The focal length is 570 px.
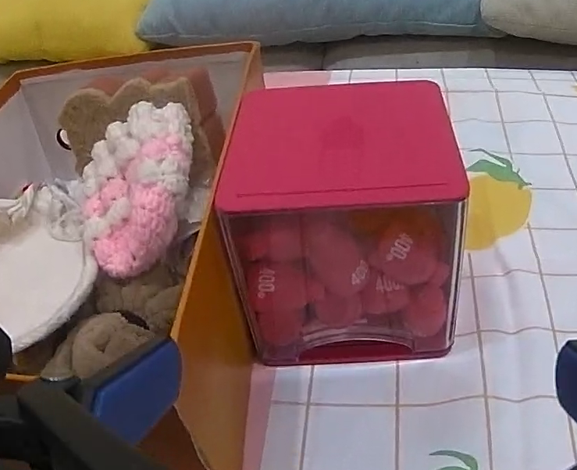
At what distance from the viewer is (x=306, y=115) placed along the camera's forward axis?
12.81 inches

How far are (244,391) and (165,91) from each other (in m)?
0.187

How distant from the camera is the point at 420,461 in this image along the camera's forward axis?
284 mm

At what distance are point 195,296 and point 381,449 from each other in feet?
0.436

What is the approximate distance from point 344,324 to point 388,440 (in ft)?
0.227

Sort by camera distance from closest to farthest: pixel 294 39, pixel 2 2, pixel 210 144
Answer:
1. pixel 210 144
2. pixel 294 39
3. pixel 2 2

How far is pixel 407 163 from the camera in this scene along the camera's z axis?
0.923ft

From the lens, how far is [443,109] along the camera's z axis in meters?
0.314

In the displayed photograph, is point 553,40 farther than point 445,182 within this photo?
Yes

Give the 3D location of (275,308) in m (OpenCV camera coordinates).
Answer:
(-0.008, 0.040, 0.318)

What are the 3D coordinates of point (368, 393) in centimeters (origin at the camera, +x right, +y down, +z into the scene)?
(4.4, 9.0, 32.2)

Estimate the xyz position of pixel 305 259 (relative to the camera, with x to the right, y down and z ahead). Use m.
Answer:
(0.009, 0.012, 0.295)

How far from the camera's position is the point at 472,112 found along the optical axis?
525mm

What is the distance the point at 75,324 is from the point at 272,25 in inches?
18.24

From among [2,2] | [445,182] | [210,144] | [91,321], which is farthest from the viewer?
[2,2]

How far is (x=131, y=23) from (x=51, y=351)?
19.95 inches

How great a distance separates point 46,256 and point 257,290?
0.145 metres

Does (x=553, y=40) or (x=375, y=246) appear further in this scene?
(x=553, y=40)

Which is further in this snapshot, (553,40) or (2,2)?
(2,2)

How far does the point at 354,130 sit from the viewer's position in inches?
12.10

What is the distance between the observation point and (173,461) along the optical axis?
243 millimetres

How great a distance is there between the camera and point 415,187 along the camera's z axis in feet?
0.881

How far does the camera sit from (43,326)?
29.4 cm
